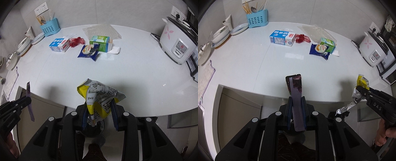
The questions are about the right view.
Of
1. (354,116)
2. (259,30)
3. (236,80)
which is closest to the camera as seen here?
(236,80)

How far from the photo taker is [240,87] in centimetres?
21.3

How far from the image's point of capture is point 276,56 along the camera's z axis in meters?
0.283

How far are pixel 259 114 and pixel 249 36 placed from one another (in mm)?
817

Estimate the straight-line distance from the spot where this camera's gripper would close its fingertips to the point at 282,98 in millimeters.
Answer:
99

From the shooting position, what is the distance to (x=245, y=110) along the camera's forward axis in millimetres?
478

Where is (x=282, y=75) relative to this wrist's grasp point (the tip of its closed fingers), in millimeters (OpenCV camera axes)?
(-44, -55, 119)

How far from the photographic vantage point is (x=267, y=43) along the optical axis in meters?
0.318

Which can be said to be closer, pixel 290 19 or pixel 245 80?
pixel 245 80

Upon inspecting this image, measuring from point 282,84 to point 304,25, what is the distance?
477 millimetres

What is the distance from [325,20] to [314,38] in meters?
0.241

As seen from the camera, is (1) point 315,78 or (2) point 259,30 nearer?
(1) point 315,78

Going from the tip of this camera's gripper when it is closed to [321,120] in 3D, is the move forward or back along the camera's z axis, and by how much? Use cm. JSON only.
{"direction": "back", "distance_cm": 6.6}

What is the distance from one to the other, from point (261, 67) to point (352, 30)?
2.350 ft

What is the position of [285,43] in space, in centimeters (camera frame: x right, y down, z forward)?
(-4.8, -17.0, 30.6)

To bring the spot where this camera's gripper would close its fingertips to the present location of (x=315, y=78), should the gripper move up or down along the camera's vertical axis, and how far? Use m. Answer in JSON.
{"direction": "up", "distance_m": 0.045}

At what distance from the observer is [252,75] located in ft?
0.777

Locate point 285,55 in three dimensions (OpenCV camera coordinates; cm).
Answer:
(-4.3, -10.2, 28.9)

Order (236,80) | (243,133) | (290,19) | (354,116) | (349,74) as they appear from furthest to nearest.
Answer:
(354,116)
(290,19)
(349,74)
(236,80)
(243,133)

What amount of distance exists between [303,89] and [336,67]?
0.184m

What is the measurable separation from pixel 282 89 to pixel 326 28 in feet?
1.859

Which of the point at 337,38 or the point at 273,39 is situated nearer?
the point at 273,39

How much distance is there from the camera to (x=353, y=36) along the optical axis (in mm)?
446

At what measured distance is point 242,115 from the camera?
42.6 centimetres

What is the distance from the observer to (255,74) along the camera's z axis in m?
0.240

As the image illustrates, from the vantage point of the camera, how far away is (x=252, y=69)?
0.812 feet

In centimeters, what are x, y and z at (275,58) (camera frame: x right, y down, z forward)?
(-8.1, -8.7, 27.7)
